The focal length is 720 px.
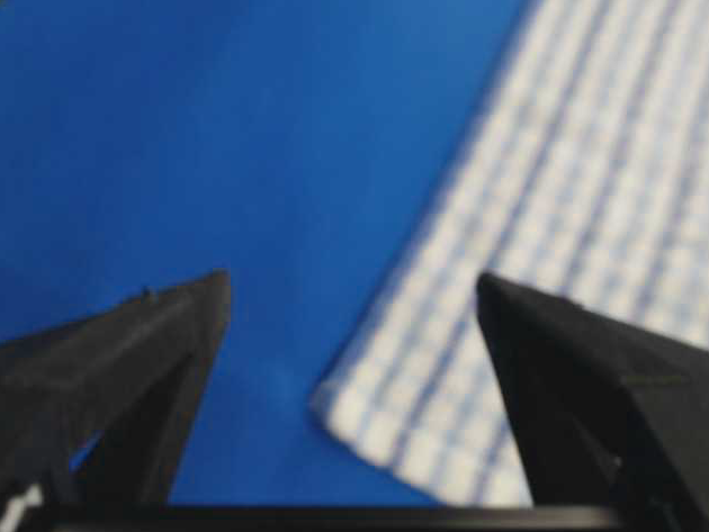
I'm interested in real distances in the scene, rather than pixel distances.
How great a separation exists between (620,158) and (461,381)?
114mm

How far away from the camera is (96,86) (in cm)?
28.5

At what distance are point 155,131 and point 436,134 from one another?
0.110m

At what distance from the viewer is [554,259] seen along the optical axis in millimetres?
265

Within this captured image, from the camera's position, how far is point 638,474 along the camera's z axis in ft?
0.291

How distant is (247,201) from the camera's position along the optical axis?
0.880 ft

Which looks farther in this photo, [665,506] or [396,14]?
[396,14]

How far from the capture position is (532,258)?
26.4 centimetres

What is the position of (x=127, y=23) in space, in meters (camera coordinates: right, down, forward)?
(-0.095, -0.101, 0.296)

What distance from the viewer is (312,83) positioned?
292 mm

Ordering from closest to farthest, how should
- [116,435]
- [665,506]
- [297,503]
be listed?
[665,506] → [116,435] → [297,503]

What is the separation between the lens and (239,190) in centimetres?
27.0

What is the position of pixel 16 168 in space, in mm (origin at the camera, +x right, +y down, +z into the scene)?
(-129, -37, 270)

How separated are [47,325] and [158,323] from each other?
0.145 m

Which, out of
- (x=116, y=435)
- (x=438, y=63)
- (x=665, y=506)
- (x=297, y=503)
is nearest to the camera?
(x=665, y=506)

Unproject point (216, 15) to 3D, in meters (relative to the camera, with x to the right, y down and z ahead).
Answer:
(-0.058, -0.106, 0.301)

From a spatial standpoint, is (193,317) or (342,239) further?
(342,239)

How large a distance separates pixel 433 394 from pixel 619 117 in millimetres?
141

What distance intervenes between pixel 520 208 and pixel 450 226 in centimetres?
2.8

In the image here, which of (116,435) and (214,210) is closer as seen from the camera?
(116,435)

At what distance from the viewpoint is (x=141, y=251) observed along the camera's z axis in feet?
0.854

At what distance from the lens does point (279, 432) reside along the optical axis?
237 mm

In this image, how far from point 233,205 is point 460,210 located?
0.281ft
